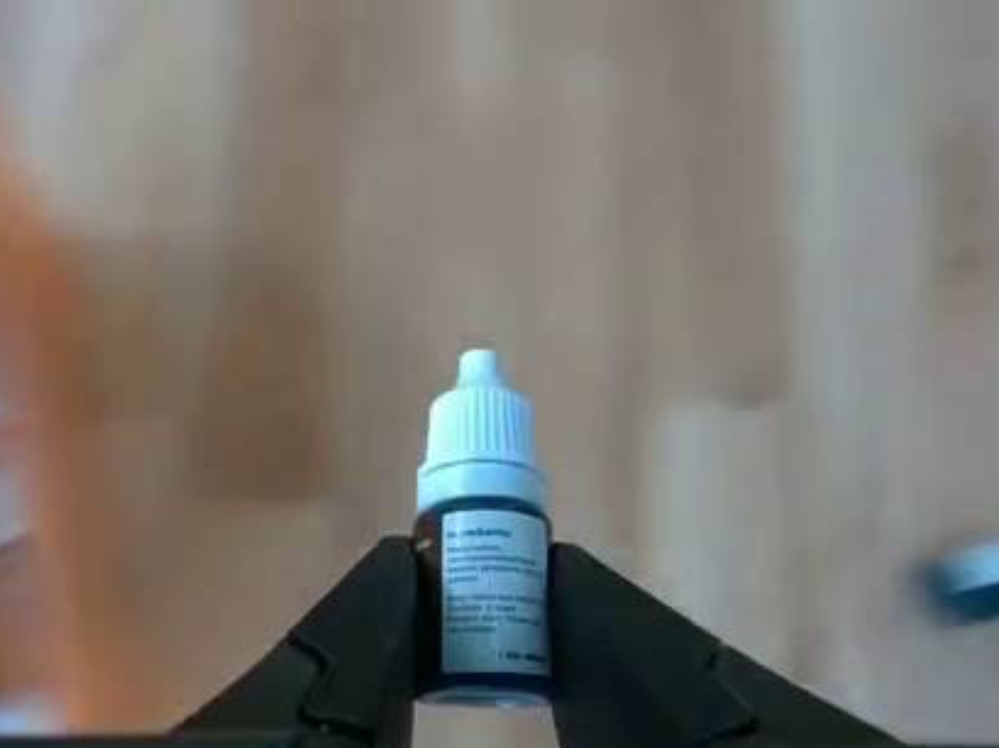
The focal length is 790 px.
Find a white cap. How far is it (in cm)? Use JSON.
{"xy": [479, 463], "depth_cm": 10.0}
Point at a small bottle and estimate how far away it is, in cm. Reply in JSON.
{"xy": [479, 529], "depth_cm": 9.6}
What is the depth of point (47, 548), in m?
0.199
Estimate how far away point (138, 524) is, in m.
0.203
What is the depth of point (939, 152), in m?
0.241
